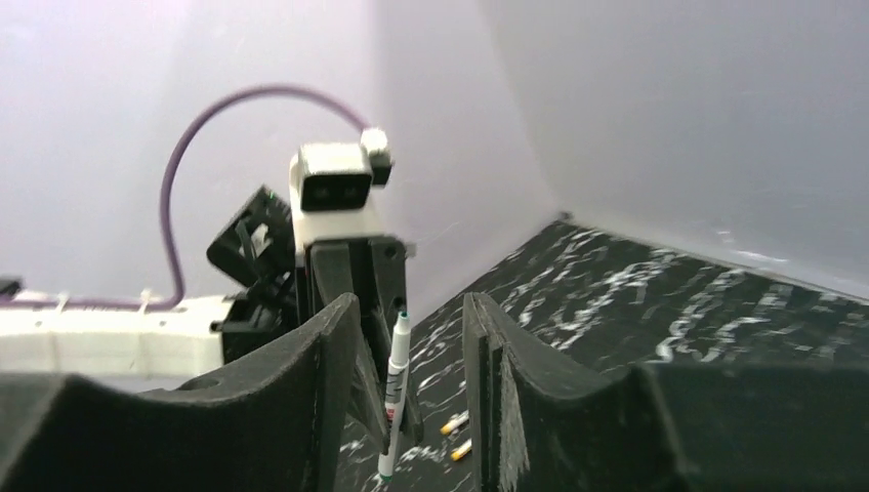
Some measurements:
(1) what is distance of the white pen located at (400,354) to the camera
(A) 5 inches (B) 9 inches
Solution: B
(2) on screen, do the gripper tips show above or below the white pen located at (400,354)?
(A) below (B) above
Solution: B
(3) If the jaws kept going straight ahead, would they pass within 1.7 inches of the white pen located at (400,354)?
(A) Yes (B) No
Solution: B
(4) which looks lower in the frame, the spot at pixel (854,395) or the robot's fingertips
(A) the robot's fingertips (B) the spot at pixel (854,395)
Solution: B
